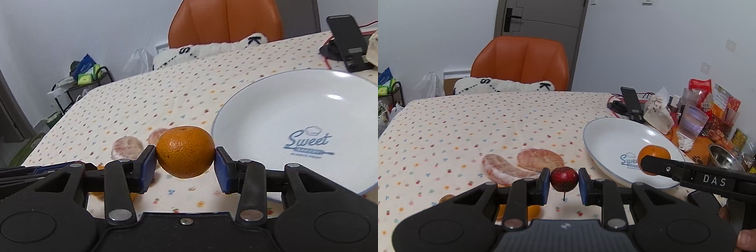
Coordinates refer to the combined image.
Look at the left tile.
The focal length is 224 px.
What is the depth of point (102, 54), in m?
1.917
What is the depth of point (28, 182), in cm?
11.0
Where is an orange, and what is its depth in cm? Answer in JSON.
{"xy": [185, 151], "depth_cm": 12.6}
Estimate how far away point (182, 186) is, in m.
0.224
